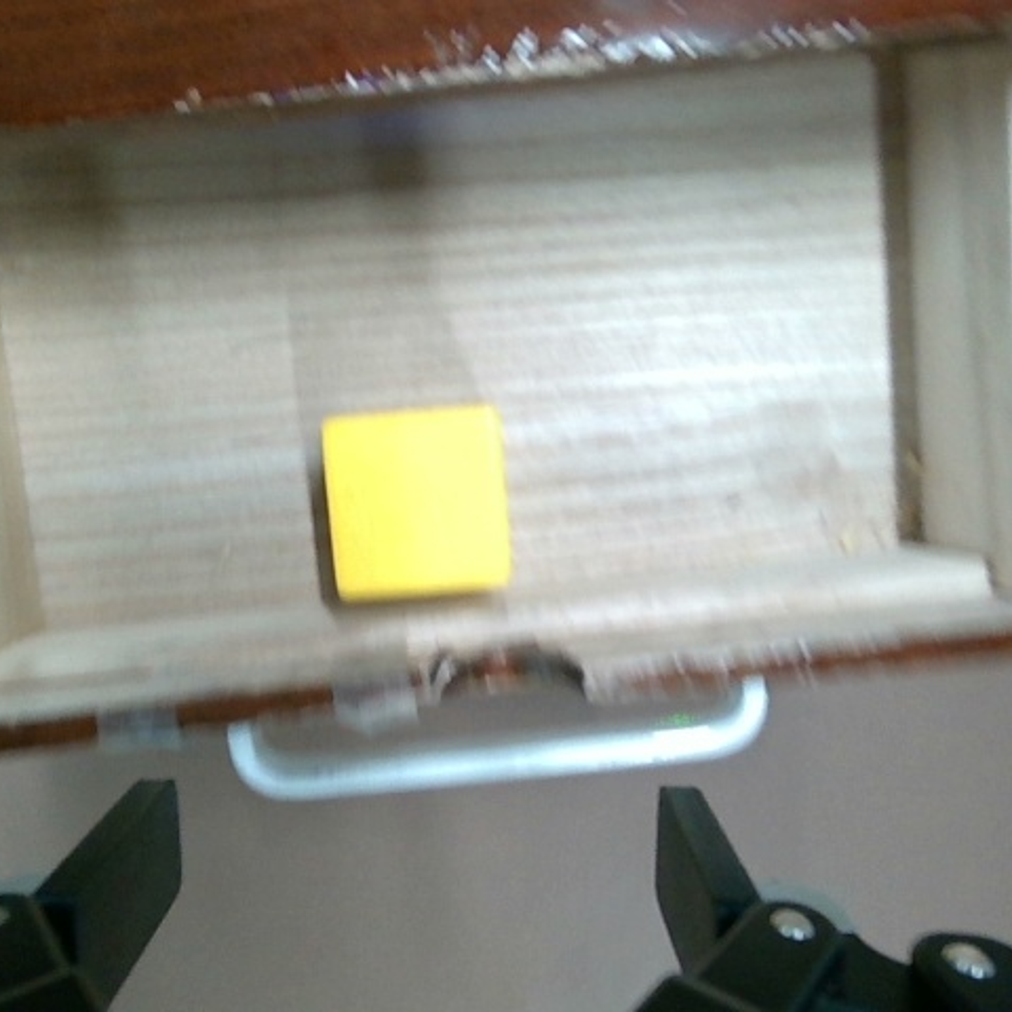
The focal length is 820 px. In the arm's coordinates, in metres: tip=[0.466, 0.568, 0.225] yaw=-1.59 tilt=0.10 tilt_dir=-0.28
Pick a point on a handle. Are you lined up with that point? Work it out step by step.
Handle: at (496, 755)
Going straight down, the gripper lands at: (437, 672)
Error right in the picture ≈ 0.021 m
Error up in the picture ≈ -0.035 m
Picture right, in the arm's axes = (cos(yaw), sin(yaw)) = (cos(-1.59), sin(-1.59)) = (-0.019, -1.000)
Picture up, in the arm's axes = (-sin(yaw), cos(yaw)) = (1.000, -0.019)
Move = error right * picture right + error up * picture up = 0.021 * (-0.019, -1.000) + (-0.035) * (1.000, -0.019) = (-0.035, -0.020) m
Goal = tip + move = (0.466, 0.568) + (-0.035, -0.020) = (0.431, 0.548) m
Length of the move = sqrt((-0.035)^2 + (-0.020)^2) = 0.040 m
Lined up (within 0.02 m)? 0.040 >= 0.02, so no
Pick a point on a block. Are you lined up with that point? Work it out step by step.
Block: at (414, 504)
Going straight down, the gripper lands at: (437, 672)
Error right in the picture ≈ -0.005 m
Error up in the picture ≈ 0.060 m
Picture right, in the arm's axes = (cos(yaw), sin(yaw)) = (cos(-1.59), sin(-1.59)) = (-0.019, -1.000)
Picture up, in the arm's axes = (-sin(yaw), cos(yaw)) = (1.000, -0.019)
Move = error right * picture right + error up * picture up = -0.005 * (-0.019, -1.000) + 0.060 * (1.000, -0.019) = (0.060, 0.004) m
Goal = tip + move = (0.466, 0.568) + (0.060, 0.004) = (0.526, 0.572) m
Length of the move = sqrt(0.060^2 + 0.004^2) = 0.060 m
Lined up (within 0.02 m)? 0.060 >= 0.02, so no
